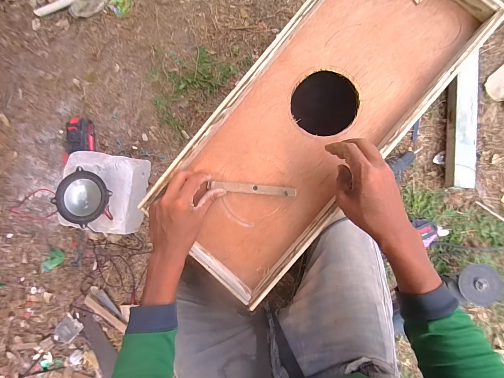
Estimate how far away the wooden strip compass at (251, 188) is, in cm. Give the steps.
Endpoints: (207, 185), (296, 192)
Real size ≈ 15.8 cm
Apparent size = √((296 − 207)² + (192 − 185)²) = 89 px
Focal length ≈ 260 px
Depth = focal length × real size ÷ apparent size = 260 × 15.8 ÷ 89 = 46.2 cm
